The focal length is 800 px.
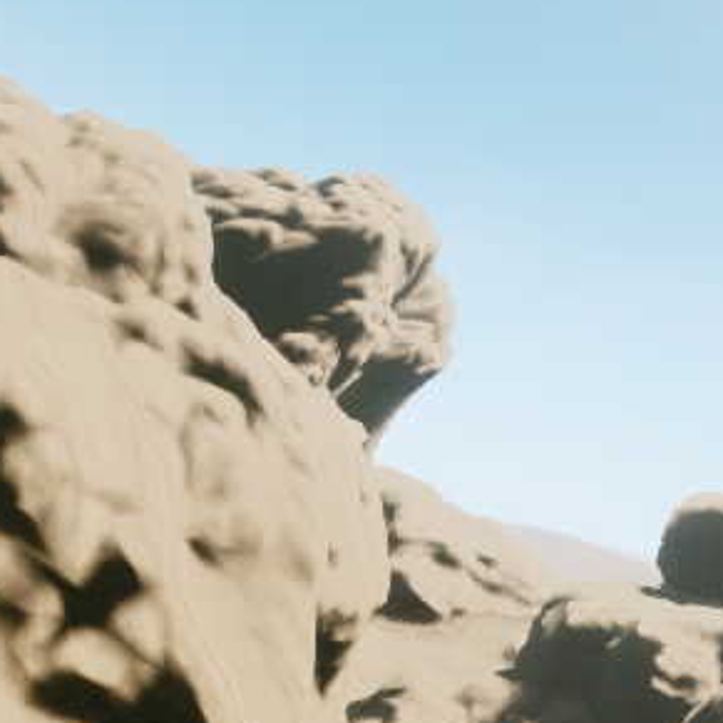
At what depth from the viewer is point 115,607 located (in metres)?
25.1

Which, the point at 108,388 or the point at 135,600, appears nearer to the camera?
the point at 135,600

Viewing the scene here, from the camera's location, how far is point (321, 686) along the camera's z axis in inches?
1282

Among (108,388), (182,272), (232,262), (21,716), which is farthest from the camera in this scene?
(232,262)

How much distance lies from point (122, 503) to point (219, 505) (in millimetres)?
3301

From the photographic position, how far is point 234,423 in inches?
1260

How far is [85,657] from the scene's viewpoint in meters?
23.7

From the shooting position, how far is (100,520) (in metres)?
26.0

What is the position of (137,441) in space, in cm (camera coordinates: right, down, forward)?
(-721, 280, 2843)

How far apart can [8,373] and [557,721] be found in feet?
178

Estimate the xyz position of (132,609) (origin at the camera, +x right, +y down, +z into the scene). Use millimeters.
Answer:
(-6606, 7568, 25132)

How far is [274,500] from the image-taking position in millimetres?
30059

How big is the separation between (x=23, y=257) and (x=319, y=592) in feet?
57.9

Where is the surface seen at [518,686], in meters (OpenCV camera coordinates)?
(14.34, 29.58, 68.99)

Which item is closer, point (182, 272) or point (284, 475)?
point (284, 475)

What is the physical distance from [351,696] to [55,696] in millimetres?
55193

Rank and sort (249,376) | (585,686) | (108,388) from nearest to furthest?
(108,388) < (249,376) < (585,686)

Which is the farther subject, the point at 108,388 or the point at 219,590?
the point at 108,388

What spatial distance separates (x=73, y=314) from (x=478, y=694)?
54.1m

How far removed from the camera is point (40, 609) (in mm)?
24174

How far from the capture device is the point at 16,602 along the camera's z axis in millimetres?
23976

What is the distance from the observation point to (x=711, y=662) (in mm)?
60834

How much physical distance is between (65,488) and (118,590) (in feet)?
11.3
